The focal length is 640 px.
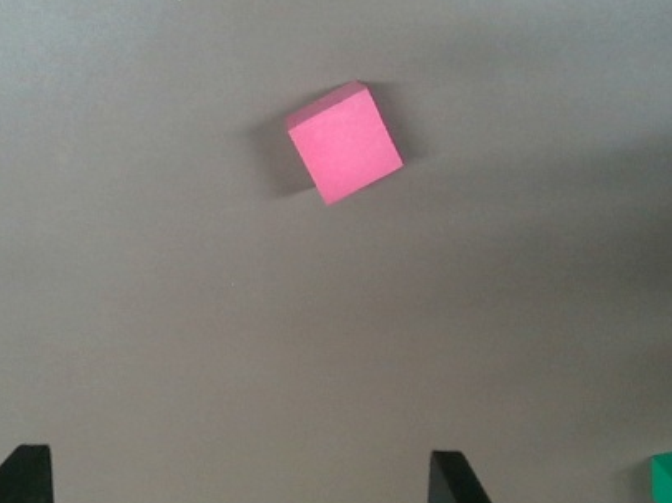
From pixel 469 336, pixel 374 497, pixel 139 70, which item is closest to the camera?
pixel 139 70

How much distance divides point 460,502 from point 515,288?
43.7 cm

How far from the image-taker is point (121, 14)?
443 mm

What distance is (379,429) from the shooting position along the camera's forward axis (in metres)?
0.580

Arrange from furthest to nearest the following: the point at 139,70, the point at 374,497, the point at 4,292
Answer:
the point at 374,497 → the point at 4,292 → the point at 139,70

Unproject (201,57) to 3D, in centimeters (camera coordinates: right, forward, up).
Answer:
(-9.9, 45.9, 14.2)

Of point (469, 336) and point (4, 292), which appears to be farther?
point (469, 336)

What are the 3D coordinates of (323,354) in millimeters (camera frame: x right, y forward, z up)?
(-11, 549, -88)

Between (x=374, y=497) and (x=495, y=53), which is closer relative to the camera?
(x=495, y=53)

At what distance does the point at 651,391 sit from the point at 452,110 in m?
0.317

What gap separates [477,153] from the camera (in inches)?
19.84

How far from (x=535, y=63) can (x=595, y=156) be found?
0.089 metres

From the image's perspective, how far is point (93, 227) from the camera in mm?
492

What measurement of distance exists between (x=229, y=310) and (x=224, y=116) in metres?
0.159

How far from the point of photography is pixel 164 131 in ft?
1.554

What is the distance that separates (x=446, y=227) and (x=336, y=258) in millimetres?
91

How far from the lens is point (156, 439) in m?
0.561

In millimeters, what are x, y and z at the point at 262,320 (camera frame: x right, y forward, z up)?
(-62, 533, -57)

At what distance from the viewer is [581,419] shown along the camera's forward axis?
596 mm

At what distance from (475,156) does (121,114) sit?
0.891 ft

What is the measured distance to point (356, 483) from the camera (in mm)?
598

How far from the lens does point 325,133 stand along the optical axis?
429 mm
